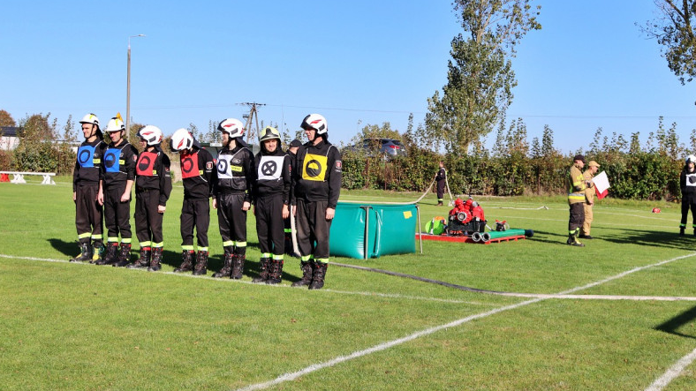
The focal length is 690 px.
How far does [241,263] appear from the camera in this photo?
10.6 m

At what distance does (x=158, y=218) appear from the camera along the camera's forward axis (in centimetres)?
1110

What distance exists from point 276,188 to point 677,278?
6.93m

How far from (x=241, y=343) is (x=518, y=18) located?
41.6 m

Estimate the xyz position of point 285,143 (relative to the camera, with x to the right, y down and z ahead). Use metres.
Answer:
(-3.68, -3.09, 41.04)

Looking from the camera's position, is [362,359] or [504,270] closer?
[362,359]

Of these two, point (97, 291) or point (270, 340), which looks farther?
point (97, 291)

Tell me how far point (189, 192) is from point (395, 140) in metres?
36.6

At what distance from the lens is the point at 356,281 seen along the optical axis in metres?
10.5

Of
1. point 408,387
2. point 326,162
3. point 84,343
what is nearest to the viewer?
point 408,387

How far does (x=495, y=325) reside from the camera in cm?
769

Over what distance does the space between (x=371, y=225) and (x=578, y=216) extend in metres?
6.30

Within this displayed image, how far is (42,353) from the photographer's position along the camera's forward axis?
620 cm

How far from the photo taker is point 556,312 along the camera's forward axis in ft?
27.8

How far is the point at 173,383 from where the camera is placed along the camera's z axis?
214 inches

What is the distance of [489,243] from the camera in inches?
648

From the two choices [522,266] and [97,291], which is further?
[522,266]

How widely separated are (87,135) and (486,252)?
8149 mm

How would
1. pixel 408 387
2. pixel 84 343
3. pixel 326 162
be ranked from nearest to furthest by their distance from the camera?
pixel 408 387 < pixel 84 343 < pixel 326 162

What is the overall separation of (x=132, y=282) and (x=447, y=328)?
4838mm

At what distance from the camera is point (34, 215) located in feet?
67.3

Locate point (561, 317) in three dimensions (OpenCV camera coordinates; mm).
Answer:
(2535, 1448, 8176)

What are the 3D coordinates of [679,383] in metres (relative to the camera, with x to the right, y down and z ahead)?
(2.74, 1.55, 5.66)
